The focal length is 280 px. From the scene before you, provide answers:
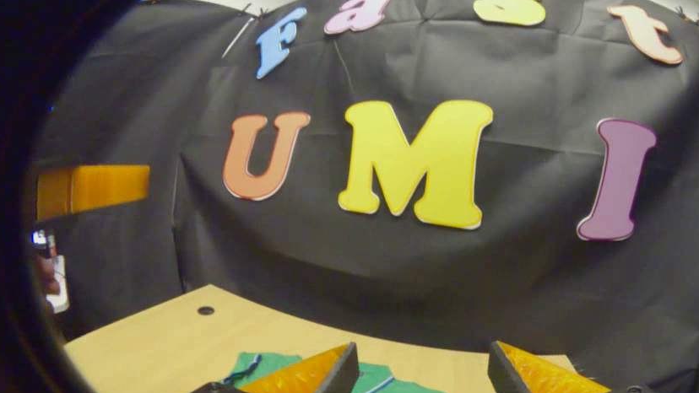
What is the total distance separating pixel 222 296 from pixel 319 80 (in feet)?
2.599

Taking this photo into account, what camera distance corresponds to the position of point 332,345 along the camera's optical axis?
0.554 m

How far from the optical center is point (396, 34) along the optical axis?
0.633 metres

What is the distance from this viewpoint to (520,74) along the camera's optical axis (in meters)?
0.469

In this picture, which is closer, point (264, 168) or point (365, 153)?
point (365, 153)

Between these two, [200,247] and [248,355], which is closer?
[248,355]

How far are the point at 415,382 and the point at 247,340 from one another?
404 millimetres

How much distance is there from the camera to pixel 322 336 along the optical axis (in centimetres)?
59.4

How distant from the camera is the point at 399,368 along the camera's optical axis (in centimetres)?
46.3

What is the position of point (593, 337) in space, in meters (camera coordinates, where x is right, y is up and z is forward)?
(0.559, -0.378, 0.354)

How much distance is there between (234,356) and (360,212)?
1.613 ft

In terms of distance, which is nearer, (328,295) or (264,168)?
(328,295)

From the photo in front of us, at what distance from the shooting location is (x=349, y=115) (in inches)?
26.62

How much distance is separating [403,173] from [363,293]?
1.151ft

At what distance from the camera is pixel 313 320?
2.406 feet

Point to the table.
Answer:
(161, 347)

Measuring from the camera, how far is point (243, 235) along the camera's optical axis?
818mm

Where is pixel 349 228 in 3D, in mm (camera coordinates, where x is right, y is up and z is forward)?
(0, -88, 655)
